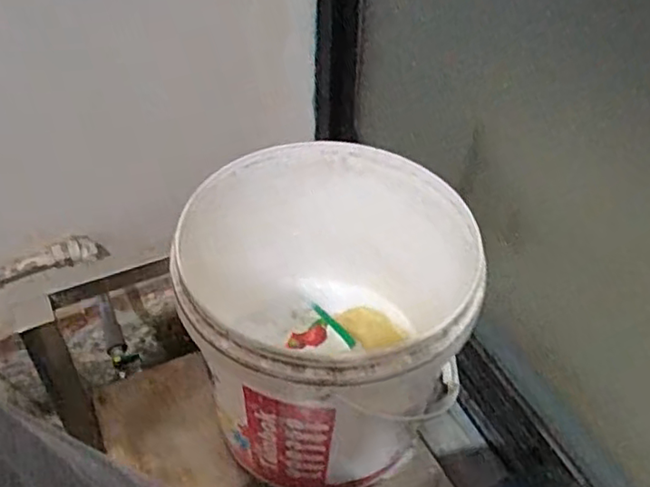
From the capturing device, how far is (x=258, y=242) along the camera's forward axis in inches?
32.03

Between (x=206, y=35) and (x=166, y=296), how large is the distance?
1.920ft

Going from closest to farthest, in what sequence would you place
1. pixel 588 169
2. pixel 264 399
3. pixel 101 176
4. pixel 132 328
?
pixel 264 399
pixel 588 169
pixel 101 176
pixel 132 328

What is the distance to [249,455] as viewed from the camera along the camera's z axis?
2.379ft

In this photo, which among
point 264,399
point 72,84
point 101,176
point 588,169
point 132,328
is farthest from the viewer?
point 132,328

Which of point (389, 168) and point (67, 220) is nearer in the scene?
point (389, 168)

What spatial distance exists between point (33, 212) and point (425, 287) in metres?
0.62

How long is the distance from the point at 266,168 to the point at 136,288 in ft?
2.09

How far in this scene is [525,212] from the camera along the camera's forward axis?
72.6cm

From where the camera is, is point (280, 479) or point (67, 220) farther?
point (67, 220)

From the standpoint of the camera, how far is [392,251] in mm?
825

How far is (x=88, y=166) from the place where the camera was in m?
0.94

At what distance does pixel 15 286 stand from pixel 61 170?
0.28 metres

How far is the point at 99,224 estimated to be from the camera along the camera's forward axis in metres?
1.08

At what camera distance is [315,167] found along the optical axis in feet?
2.46

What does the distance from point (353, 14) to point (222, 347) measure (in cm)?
51.5

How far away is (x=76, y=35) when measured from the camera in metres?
0.70

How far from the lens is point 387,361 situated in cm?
54.7

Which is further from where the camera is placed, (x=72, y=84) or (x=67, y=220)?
(x=67, y=220)

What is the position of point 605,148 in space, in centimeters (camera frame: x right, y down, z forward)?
(31.0, -10.6, 71.9)

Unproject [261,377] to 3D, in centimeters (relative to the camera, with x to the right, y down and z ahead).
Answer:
(-5.6, 11.9, 56.2)

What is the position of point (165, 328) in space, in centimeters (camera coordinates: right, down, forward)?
(-33.2, 17.6, 132.6)

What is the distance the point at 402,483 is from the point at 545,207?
0.38 m
